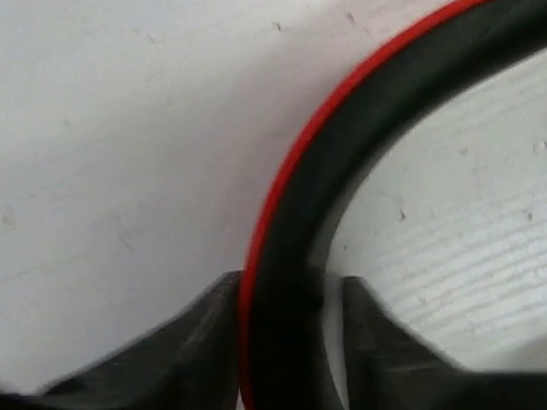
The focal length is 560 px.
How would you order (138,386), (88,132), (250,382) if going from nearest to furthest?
(138,386)
(250,382)
(88,132)

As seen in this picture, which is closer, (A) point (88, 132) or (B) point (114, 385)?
(B) point (114, 385)

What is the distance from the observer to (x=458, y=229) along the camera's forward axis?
5.95 inches

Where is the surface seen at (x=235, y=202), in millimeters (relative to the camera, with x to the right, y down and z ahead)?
(-10, -1, 155)

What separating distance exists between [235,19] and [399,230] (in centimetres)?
7.2

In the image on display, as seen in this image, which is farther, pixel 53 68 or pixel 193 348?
pixel 53 68

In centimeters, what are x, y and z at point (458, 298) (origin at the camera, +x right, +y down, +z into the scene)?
(5.2, 2.7, 15.4)

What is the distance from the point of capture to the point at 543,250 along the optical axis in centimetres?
15.0

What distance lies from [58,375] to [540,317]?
0.142 m

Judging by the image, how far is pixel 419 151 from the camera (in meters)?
0.149

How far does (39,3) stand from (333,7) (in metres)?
0.077

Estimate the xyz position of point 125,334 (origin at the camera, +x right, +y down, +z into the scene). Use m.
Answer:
(-0.043, 0.038, 0.164)

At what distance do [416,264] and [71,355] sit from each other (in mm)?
104

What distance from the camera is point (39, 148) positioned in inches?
6.22

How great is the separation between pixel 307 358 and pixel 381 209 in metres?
0.045

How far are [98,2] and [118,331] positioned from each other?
0.298 ft

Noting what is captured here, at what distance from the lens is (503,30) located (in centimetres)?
12.9

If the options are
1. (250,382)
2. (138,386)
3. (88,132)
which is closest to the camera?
(138,386)

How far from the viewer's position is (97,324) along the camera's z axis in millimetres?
164

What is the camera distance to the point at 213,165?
154 mm

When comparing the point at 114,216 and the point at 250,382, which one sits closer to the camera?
the point at 250,382

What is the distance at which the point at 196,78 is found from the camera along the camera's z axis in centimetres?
15.1

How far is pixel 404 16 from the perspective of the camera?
0.144 m
